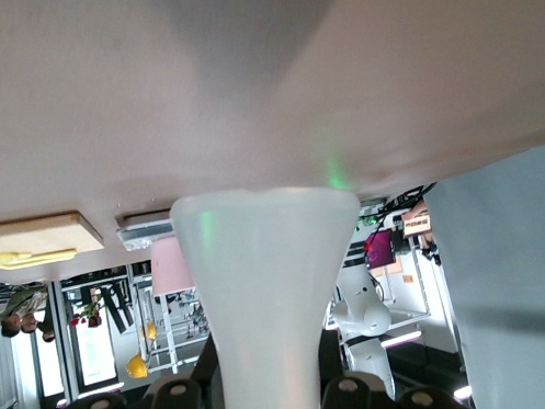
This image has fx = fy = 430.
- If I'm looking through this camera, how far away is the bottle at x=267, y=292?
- Roughly 12.7 cm.
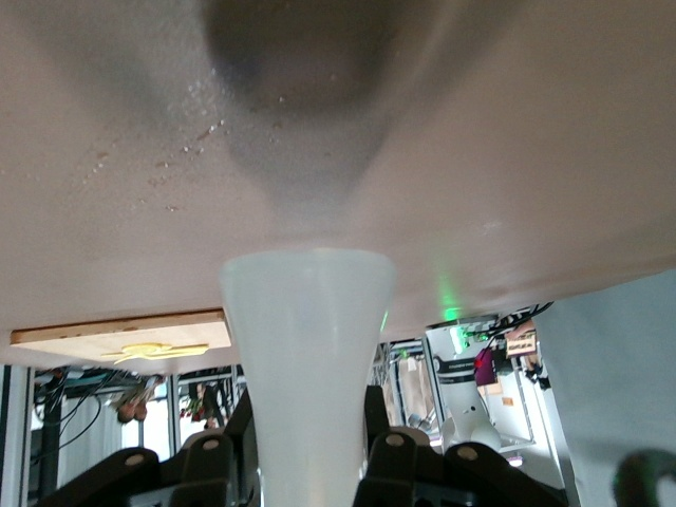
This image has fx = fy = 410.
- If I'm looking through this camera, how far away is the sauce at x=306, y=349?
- Roughly 12.5 cm.
